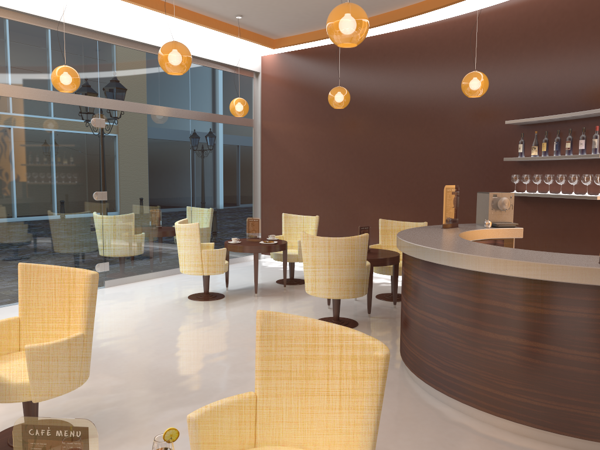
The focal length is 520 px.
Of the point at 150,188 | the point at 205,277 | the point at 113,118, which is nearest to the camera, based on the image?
the point at 205,277

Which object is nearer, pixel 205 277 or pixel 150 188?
pixel 205 277

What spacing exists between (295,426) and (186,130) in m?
6.88

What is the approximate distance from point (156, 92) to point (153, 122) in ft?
1.46

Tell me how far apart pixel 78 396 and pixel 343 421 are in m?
2.50

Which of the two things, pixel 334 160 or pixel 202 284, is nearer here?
pixel 202 284

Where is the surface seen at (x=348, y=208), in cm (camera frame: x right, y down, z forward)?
(81, -27, 869)

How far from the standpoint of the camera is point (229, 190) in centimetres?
926

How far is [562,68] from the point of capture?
588 centimetres

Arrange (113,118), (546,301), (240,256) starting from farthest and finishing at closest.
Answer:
(240,256)
(113,118)
(546,301)

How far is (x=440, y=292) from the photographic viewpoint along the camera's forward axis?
3.60 metres

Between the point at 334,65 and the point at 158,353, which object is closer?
the point at 158,353

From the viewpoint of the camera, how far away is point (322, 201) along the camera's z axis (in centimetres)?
901

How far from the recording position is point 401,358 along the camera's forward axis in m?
4.56

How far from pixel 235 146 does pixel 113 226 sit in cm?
283

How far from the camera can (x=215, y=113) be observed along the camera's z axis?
29.1ft

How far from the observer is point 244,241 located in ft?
23.7

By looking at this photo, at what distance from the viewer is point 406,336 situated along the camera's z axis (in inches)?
162

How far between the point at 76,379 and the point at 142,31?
5.88m

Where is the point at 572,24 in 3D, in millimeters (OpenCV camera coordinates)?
(3012, -2214, 5751)

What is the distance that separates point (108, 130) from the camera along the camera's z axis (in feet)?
23.7

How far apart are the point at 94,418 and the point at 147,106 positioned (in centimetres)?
535

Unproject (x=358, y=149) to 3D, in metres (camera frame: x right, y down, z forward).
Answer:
(0.96, -1.24, 8.48)
